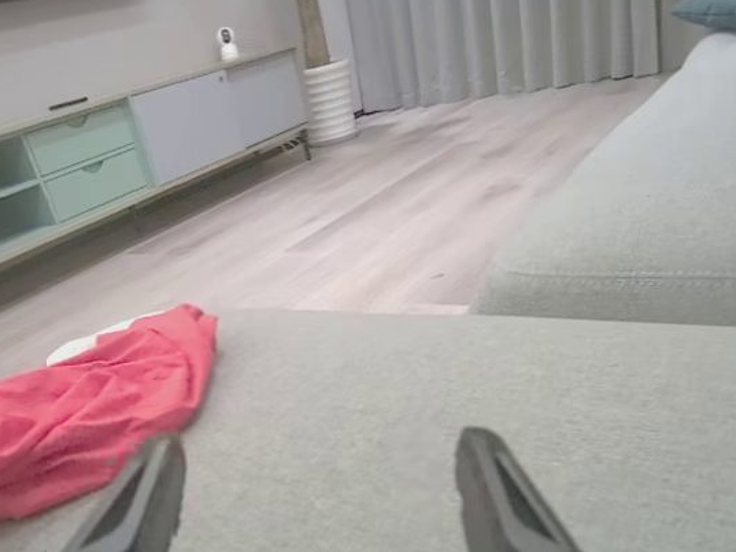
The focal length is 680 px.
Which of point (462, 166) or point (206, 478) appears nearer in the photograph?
point (206, 478)

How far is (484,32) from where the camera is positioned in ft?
12.609

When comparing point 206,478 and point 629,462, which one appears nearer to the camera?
point 629,462

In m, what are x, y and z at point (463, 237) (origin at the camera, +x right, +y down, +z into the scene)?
(0.240, -0.091, 1.791)

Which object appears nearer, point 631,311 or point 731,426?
point 731,426

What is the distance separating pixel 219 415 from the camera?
1.213ft

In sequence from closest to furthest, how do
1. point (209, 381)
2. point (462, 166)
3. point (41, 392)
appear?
point (41, 392), point (209, 381), point (462, 166)

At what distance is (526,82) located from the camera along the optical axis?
12.525 feet

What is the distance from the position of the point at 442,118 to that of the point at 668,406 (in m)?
3.435

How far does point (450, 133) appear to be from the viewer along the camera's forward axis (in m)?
3.208

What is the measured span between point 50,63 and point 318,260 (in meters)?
1.455

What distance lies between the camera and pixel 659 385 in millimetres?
318

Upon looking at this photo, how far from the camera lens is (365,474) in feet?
0.941

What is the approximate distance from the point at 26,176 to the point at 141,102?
52.4cm

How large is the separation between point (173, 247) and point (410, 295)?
113.7 centimetres

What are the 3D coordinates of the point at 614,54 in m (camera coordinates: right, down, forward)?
(1.173, -1.042, 3.575)

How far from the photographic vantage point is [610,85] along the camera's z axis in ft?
11.289

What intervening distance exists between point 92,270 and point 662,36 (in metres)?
2.791

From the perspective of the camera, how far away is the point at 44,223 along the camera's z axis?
2.207 metres

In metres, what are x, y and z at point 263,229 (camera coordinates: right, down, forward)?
(-0.350, -0.151, 2.299)

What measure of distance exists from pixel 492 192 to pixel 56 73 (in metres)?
1.675

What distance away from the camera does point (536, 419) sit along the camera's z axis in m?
0.303

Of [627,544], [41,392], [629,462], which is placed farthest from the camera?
[41,392]
